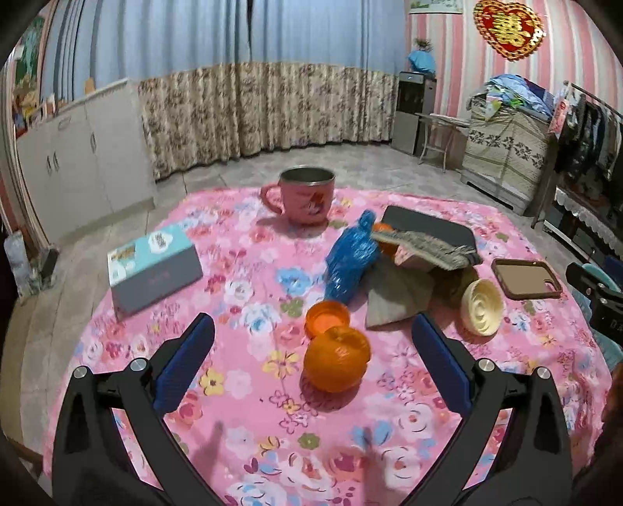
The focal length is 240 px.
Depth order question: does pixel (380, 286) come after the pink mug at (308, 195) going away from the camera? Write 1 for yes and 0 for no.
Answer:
0
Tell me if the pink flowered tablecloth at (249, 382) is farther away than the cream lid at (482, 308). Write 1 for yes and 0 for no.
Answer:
0
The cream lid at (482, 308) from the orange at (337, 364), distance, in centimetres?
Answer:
17.8 centimeters
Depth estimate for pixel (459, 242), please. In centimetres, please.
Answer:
30.2 centimeters
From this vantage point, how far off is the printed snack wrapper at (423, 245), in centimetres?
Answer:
19.9 centimeters
